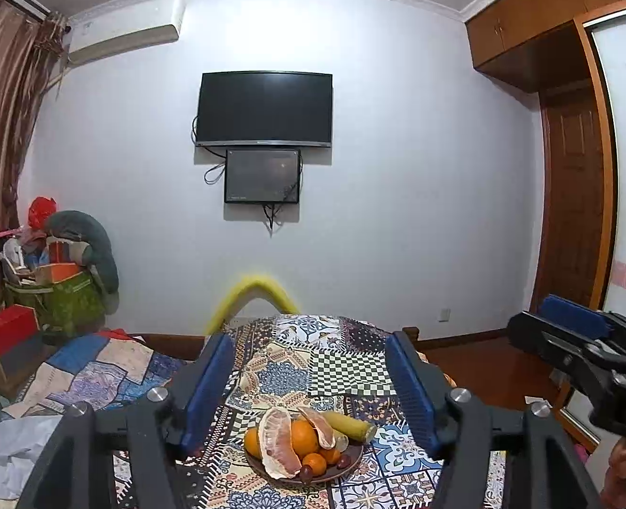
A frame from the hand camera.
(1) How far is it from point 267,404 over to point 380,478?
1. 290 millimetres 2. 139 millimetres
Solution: 1
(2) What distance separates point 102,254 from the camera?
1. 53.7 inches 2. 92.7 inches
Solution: 1
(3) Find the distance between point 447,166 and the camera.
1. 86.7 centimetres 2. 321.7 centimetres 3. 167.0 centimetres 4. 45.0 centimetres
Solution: 3
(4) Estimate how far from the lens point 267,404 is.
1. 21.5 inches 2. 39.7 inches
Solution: 1
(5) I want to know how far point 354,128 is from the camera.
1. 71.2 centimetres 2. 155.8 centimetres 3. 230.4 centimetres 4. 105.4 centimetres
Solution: 2
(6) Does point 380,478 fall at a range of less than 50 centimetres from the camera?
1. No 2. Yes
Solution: 2
